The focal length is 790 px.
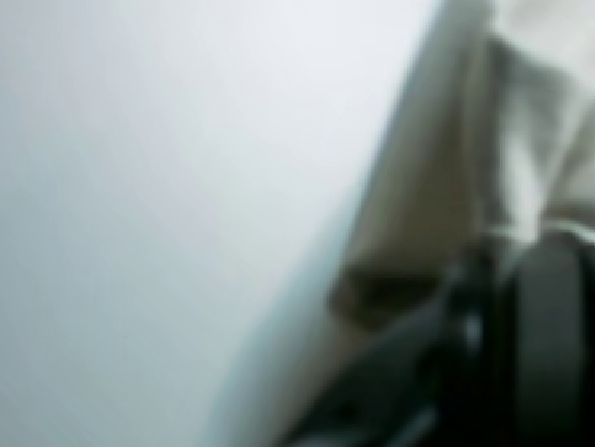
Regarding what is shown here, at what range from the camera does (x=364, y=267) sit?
0.157 metres

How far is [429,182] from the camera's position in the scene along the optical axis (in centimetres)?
15.9

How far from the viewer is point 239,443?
145mm

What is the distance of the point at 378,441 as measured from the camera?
82 millimetres

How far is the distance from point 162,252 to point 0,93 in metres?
0.037

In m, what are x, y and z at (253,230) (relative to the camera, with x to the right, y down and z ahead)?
(-0.007, 0.002, 0.158)

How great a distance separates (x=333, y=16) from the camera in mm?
174

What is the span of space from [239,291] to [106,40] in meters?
0.051

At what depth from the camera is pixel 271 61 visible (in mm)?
168

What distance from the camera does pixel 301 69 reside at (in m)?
0.169

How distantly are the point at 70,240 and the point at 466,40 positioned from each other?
8.7cm

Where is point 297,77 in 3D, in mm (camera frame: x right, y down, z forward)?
(1, -28, 168)

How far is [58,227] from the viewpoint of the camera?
5.96 inches

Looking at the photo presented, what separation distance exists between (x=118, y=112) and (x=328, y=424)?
0.090 m

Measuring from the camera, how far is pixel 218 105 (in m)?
0.163

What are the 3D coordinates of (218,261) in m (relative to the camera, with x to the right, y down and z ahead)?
(-0.013, 0.007, 0.154)
